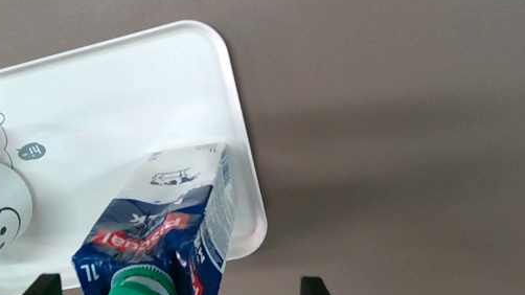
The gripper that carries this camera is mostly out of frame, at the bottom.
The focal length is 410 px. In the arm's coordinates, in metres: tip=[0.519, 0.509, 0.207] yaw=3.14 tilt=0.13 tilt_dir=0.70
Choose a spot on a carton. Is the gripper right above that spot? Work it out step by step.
Carton: at (157, 275)
Going straight down, the gripper lands at: (193, 257)
Offset right in the image ≈ -0.016 m
Offset up in the image ≈ -0.006 m
Image right, in the arm's axes = (cos(yaw), sin(yaw)) = (cos(3.14), sin(3.14)) = (-1.000, 0.002)
Image up, in the arm's axes = (-sin(yaw), cos(yaw)) = (-0.002, -1.000)
Move = offset right · image right + offset up · image up = -0.016 · (-1.000, 0.002) + (-0.006) · (-0.002, -1.000) = (0.016, 0.006) m
Goal = tip + move = (0.519, 0.509) + (0.016, 0.006) = (0.535, 0.515) m
Length of the move = √(0.016² + 0.006²) = 0.017 m
Lined up (within 0.02 m)? 0.017 < 0.02, so yes
